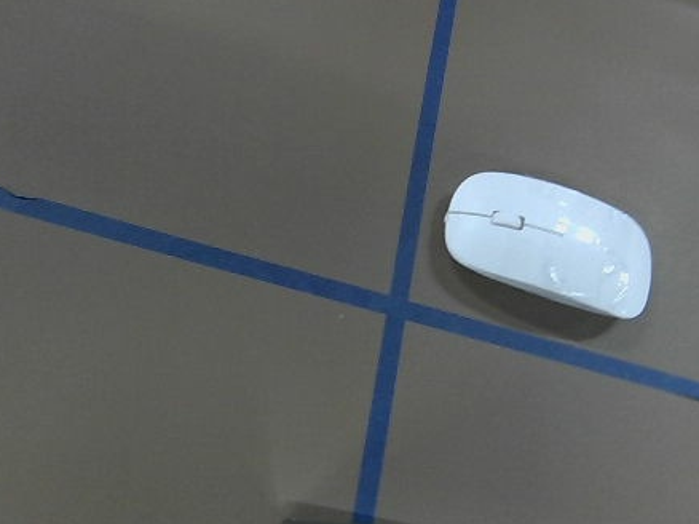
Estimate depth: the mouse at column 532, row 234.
about 363 mm

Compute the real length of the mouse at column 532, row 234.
about 111 mm

